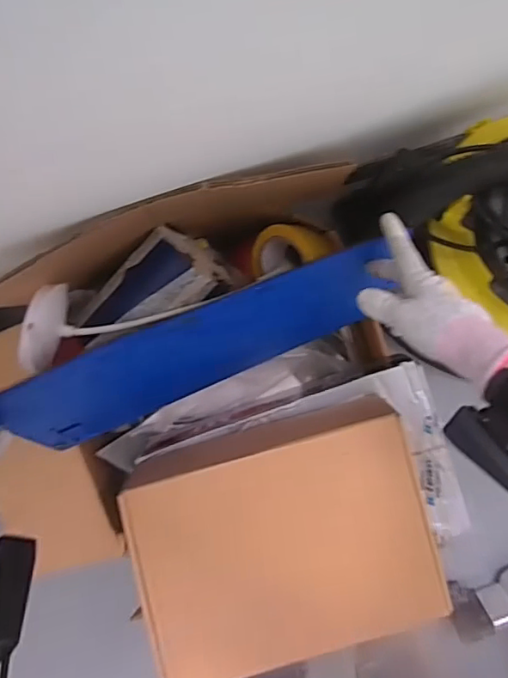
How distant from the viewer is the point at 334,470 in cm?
54.4

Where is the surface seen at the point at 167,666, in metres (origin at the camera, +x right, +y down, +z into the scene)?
(-0.074, 0.281, 0.553)

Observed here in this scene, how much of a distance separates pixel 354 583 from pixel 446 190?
15.19 inches

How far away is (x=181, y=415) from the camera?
681mm

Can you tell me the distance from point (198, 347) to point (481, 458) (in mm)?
295

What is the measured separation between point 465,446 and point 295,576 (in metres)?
0.236

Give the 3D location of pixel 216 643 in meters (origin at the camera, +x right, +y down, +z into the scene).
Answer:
(-0.031, 0.263, 0.551)

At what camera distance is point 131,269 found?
1.953 feet

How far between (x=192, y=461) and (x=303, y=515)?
12.2 centimetres

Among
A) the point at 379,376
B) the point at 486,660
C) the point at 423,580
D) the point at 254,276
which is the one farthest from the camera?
the point at 486,660

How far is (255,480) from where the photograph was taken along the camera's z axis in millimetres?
555

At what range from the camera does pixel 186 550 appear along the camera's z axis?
1.809ft

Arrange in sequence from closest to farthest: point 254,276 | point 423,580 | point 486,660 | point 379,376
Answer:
point 423,580
point 379,376
point 254,276
point 486,660

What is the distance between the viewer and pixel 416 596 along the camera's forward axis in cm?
54.1

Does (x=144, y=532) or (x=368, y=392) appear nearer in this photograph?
(x=144, y=532)

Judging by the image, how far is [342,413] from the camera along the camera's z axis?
582mm

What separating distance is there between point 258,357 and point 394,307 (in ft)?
0.689

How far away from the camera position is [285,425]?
0.585 m

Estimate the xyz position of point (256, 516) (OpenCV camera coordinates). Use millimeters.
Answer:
(5, 161, 554)

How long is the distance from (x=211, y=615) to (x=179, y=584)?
40mm

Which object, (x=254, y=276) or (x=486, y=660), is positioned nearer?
(x=254, y=276)

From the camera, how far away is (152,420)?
69.3cm

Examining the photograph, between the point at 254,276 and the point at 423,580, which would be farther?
the point at 254,276
